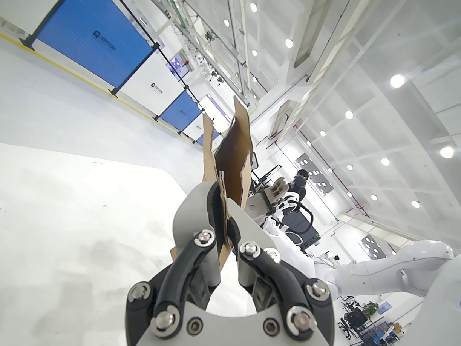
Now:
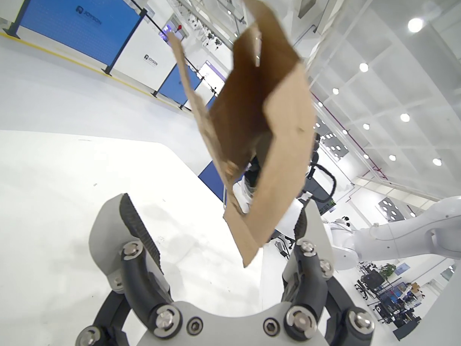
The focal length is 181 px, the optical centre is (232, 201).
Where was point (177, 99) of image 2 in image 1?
[176, 125]
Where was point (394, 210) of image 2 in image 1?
[376, 248]
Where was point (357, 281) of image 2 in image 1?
[340, 319]
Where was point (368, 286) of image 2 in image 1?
[351, 325]
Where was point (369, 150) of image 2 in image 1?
[352, 189]
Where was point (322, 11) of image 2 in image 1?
[315, 63]
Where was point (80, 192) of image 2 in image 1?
[91, 211]
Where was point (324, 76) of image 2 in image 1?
[313, 119]
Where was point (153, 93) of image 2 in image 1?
[155, 117]
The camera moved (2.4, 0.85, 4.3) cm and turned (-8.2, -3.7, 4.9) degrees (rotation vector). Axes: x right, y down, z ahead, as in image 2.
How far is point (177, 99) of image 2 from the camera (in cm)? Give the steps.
In image 1: (176, 125)
Lens distortion: small
With the camera's turn undone = (176, 125) rotated by (8.2, 3.7, -4.9) degrees = (177, 99)
Parallax in x = 177 − 177 = 0 px, too small to triangulate
Estimated depth ≈ 480.8 cm
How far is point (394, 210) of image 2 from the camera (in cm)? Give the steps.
In image 1: (376, 248)
Lens distortion: too large to triangulate
Estimated depth ≈ 606.9 cm
